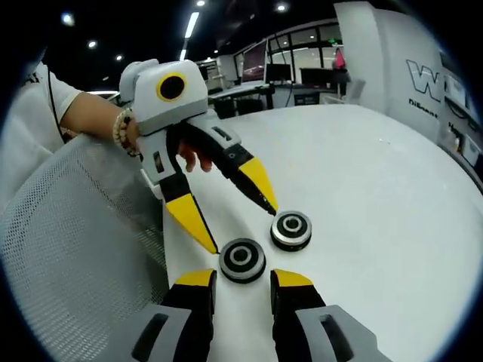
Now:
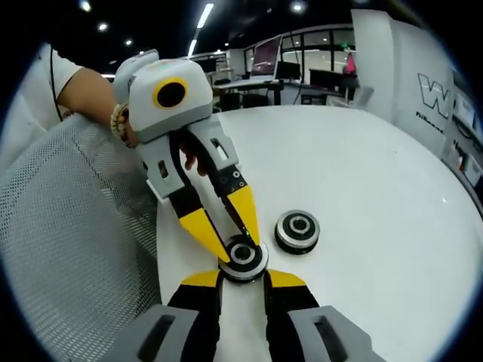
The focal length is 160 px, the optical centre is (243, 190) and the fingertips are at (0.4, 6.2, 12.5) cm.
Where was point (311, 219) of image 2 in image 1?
[303, 217]
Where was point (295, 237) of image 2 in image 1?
[289, 236]
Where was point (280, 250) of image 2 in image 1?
[276, 249]
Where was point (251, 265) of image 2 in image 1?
[249, 265]
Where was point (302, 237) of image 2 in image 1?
[295, 235]
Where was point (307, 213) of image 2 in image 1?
[299, 212]
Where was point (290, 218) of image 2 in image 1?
[283, 218]
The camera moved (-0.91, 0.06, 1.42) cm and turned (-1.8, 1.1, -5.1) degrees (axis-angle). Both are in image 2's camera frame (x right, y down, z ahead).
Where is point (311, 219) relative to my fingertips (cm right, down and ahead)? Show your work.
Same point in image 1: (303, 217)
Lens distortion: too large to triangulate
Depth ≈ 14.3 cm
Right of the camera ≈ 6.5 cm
Down from the camera ≈ 2.7 cm
Offset = (right, down, depth) − fingertips = (6.5, 2.7, 14.3) − (0.4, 6.2, 12.5) = (6.1, -3.5, 1.8) cm
Between the fingers? no
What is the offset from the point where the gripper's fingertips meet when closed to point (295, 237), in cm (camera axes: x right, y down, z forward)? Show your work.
Same point in image 1: (289, 236)
Lens distortion: too large to triangulate
Depth ≈ 13.2 cm
Right of the camera ≈ 4.6 cm
Down from the camera ≈ 4.2 cm
Offset = (right, down, depth) − fingertips = (4.6, 4.2, 13.2) − (0.4, 6.2, 12.5) = (4.2, -2.0, 0.7) cm
Between the fingers? no
